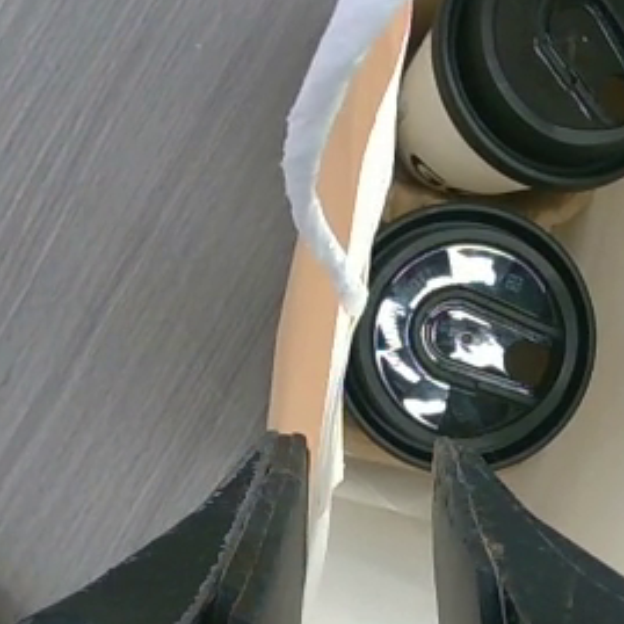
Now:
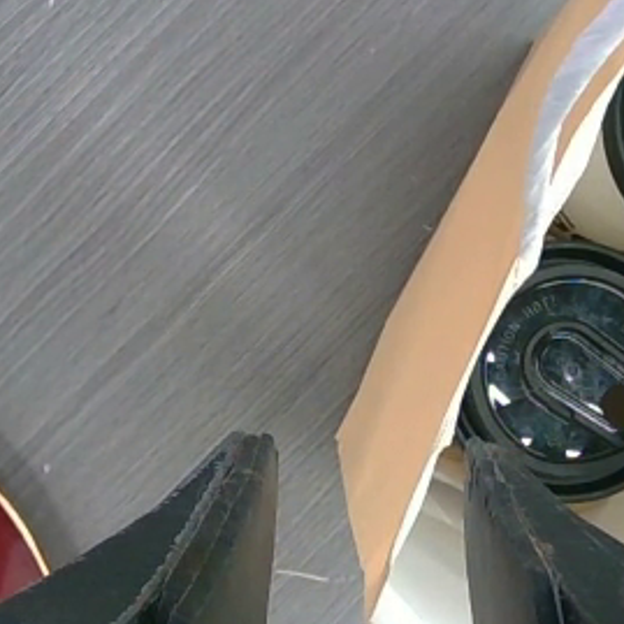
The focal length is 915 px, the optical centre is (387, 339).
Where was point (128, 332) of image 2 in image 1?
[29, 397]
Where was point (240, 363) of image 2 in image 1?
[150, 398]
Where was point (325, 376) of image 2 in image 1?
[240, 389]
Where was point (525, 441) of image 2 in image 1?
[434, 422]
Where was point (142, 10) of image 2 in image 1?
out of view
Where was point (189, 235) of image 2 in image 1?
[62, 283]
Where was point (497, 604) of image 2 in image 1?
on the gripper
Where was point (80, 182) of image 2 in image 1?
out of view
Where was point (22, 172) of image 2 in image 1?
out of view
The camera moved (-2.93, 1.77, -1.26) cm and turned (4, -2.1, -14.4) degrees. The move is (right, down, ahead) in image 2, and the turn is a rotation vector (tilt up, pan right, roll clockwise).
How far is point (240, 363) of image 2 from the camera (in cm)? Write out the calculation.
Match in image 1: (150, 398)
Lens distortion: small
Corrected for the turn = (150, 398) rotated by (-4, 2.1, 14.4) degrees = (169, 404)
Parallax in x = 169 - 240 = -71 px
Pixels from centre = 169 - 387 = -218 px
Depth = (focal length * move right - pixels from centre * move ahead) / parallax = (915 * (-2.93) - (-218) * (-1.26)) / (-71) = (-2680.95 - 274.68) / (-71) = -2955.63 / (-71) = 41.6 cm
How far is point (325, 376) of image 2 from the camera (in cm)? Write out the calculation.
Match in image 1: (240, 389)
Lens distortion: small
Corrected for the turn = (240, 389) rotated by (-4, 2.1, 14.4) degrees = (257, 418)
Parallax in x = 257 - 325 = -68 px
Pixels from centre = 257 - 387 = -130 px
Depth = (focal length * move right - pixels from centre * move ahead) / parallax = (915 * (-2.93) - (-130) * (-1.26)) / (-68) = (-2680.95 - 163.8) / (-68) = -2844.75 / (-68) = 41.8 cm
